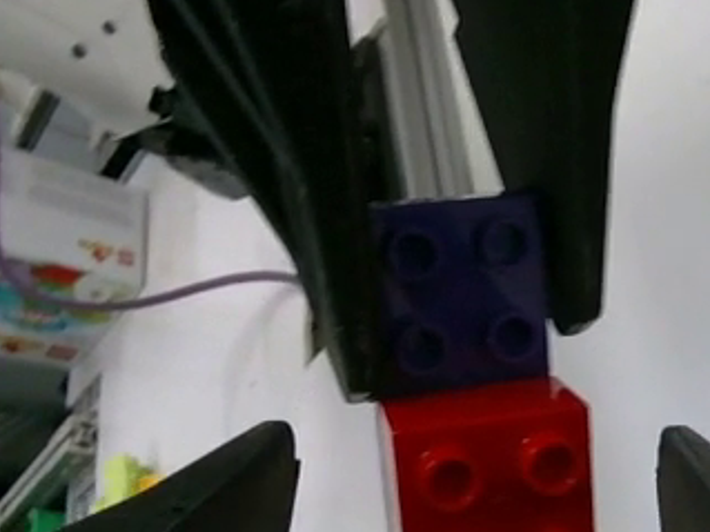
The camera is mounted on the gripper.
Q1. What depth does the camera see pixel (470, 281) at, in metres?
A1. About 0.147 metres.

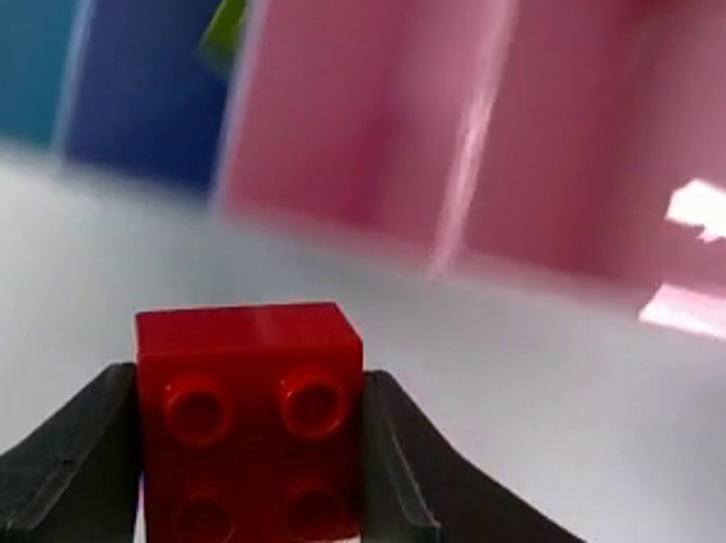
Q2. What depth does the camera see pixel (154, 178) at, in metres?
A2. About 0.343 metres.

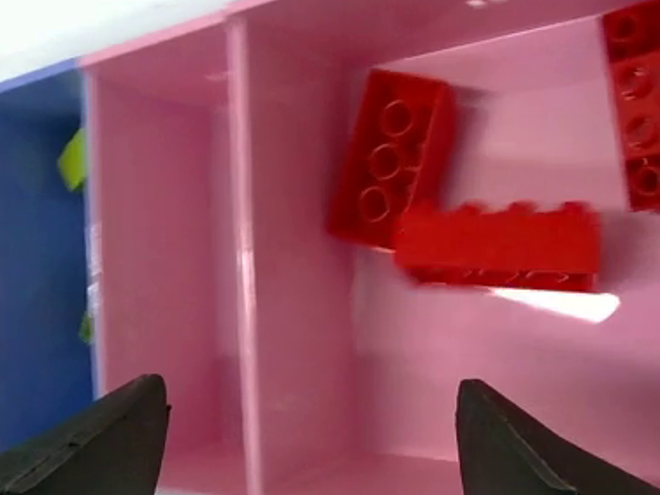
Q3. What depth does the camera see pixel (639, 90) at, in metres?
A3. About 0.212 metres.

